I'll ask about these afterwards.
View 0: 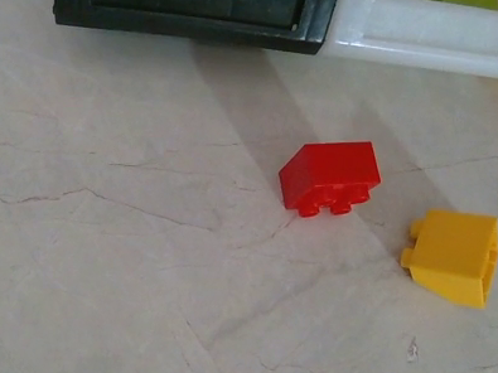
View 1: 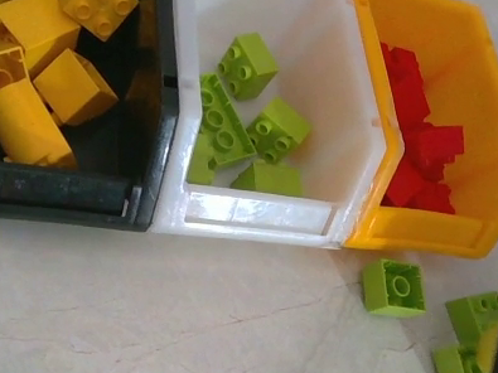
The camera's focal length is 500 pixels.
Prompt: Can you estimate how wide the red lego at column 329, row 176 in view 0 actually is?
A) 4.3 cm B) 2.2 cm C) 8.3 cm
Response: A) 4.3 cm

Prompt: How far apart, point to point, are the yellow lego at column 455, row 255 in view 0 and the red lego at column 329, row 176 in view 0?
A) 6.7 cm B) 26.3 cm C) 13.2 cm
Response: A) 6.7 cm

